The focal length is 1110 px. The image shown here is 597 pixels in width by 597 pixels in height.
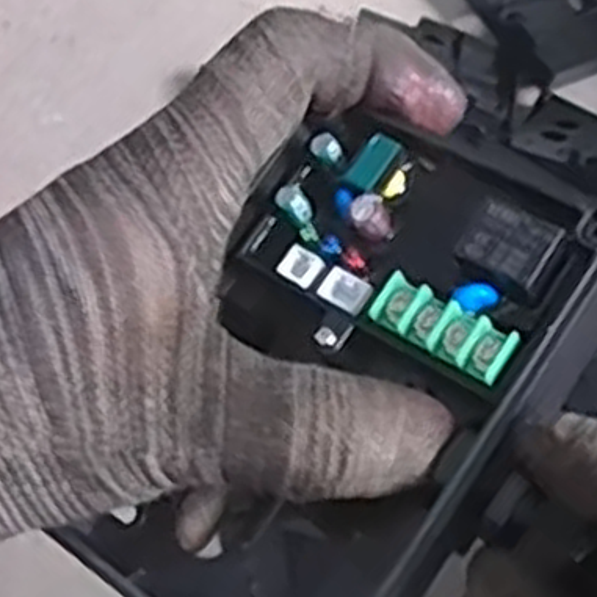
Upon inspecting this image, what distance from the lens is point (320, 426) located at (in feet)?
0.718

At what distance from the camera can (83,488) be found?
22.5cm

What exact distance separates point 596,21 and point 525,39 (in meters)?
0.072

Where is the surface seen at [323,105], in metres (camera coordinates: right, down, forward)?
(0.006, -0.046, 0.262)

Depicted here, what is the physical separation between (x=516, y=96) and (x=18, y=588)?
511mm

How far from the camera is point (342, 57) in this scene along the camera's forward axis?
253mm

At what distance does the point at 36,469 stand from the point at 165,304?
42 mm

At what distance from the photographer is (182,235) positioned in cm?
23.7

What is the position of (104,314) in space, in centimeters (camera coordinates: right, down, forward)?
(-3.9, 0.3, 22.4)

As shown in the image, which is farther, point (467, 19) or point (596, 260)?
point (467, 19)

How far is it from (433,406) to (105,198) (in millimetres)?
82

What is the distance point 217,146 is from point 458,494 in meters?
0.090

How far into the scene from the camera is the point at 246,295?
0.950 ft

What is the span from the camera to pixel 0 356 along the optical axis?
0.220 m

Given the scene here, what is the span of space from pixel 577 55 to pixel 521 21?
0.168 ft

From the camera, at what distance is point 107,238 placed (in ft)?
0.756

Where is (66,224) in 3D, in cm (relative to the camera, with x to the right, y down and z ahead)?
(-4.8, -1.5, 23.2)

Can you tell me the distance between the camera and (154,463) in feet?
0.731

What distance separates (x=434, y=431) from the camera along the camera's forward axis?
229 millimetres
